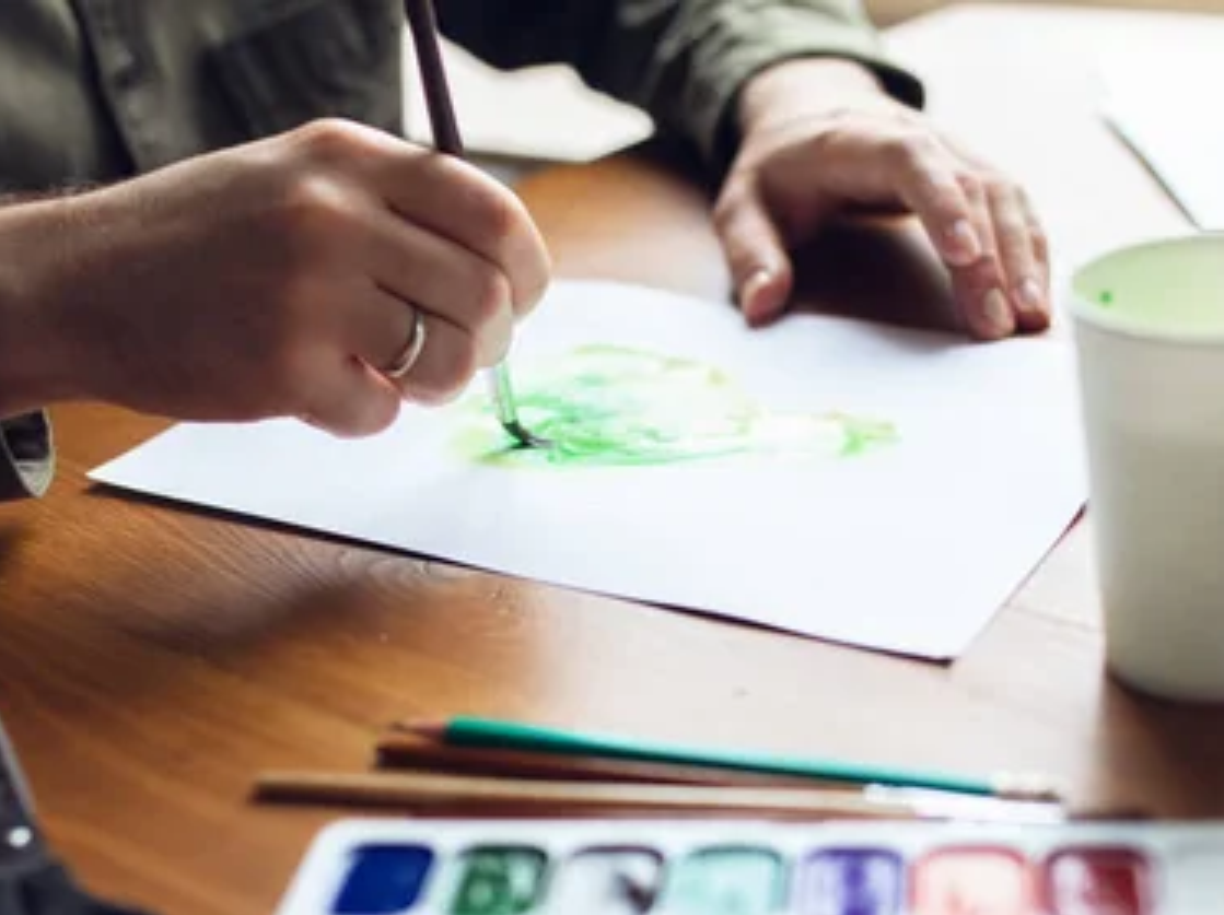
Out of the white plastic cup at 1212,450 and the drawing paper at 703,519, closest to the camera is the white plastic cup.
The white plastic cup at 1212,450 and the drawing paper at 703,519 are 17.3 cm apart.
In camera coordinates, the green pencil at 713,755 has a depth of 59.6 cm.
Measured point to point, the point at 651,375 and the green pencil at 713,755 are 22.2 cm apart.
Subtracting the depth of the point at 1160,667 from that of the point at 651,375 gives 18.2 cm.
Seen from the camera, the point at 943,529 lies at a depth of 68.6 cm.
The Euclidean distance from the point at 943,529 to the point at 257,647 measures 17.9 cm.
